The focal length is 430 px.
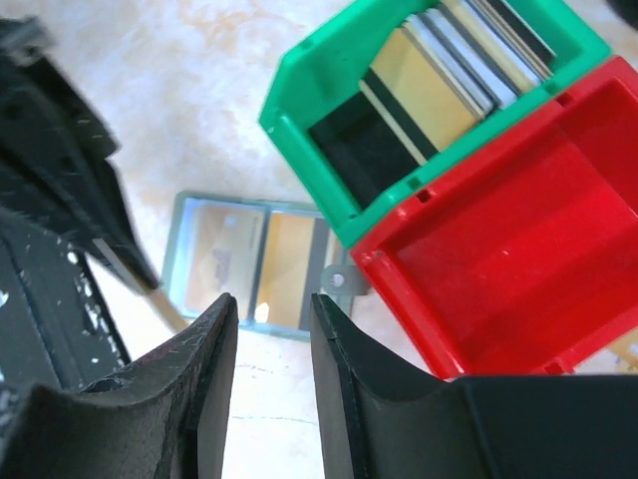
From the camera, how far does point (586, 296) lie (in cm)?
28.6

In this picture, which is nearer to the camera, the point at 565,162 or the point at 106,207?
the point at 106,207

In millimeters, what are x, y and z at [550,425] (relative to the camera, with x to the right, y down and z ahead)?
(17, 14, 34)

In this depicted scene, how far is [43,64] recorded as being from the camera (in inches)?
7.01

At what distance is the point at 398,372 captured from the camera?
0.082 meters

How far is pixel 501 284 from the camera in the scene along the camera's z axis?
0.310 m

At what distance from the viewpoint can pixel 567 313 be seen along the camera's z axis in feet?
0.906

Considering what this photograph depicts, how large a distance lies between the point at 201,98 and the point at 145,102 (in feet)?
0.186

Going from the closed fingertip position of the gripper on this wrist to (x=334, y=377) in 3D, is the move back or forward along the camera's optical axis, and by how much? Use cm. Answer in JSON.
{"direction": "back", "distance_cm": 5.8}

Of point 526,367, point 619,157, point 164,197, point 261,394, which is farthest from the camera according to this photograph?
point 164,197

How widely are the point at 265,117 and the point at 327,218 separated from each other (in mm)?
87

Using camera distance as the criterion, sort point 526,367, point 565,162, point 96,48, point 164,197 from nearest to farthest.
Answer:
point 526,367, point 565,162, point 164,197, point 96,48

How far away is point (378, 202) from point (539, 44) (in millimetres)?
138

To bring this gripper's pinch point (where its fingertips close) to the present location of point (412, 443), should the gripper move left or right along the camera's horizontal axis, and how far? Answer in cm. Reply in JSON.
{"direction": "right", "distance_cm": 2.6}

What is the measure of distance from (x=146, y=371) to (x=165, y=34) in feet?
1.263

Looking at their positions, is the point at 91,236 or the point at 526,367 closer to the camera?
the point at 91,236

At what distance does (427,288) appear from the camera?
1.044 feet

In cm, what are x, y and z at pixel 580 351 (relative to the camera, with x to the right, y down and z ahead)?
(13.2, 5.7, 22.7)

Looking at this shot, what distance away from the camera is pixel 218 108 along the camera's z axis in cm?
36.5

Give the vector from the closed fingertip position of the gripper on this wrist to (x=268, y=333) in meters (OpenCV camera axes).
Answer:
(-0.025, 0.052, 0.187)

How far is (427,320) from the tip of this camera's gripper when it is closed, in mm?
154

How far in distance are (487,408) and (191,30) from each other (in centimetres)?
41.8

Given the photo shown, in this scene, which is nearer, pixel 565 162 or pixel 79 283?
pixel 565 162

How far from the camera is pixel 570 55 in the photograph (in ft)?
0.835

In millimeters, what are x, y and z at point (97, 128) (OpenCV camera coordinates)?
(-116, -58, 217)

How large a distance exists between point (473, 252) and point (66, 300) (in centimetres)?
34.6

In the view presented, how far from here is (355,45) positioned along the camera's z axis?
0.294 m
